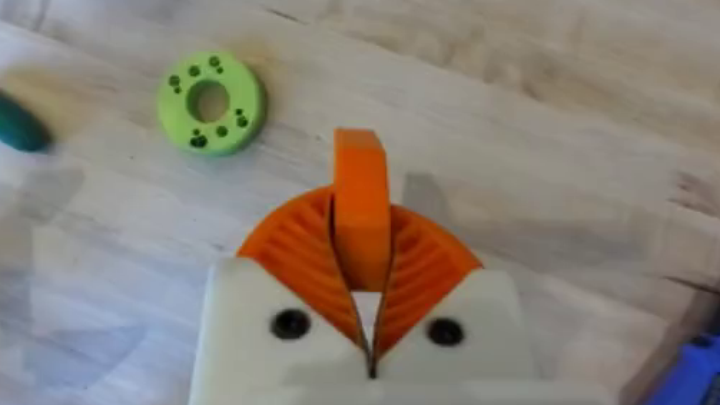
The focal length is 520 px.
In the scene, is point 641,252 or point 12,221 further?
point 12,221

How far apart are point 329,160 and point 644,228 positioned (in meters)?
0.265

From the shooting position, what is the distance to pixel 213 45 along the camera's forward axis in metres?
0.465

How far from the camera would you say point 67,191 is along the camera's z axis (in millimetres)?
466

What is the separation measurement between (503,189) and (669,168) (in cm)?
13.7

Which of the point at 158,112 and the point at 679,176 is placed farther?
the point at 158,112

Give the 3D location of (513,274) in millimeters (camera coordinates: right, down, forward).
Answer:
(126, 59, 431)

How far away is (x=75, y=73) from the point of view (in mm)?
471

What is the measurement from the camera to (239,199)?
1.491 feet

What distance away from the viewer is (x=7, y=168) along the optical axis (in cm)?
47.2

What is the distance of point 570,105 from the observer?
1.445 feet

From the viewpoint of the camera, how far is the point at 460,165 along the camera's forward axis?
443mm

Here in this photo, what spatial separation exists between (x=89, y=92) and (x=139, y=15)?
8.3 centimetres

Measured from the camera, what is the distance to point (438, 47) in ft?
1.483

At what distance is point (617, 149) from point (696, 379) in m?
0.183

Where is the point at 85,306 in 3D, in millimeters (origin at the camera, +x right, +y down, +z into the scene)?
(-239, 91, 459)

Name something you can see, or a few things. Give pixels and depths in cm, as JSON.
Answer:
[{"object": "teal vegetable", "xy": [3, 118], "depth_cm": 44.4}]
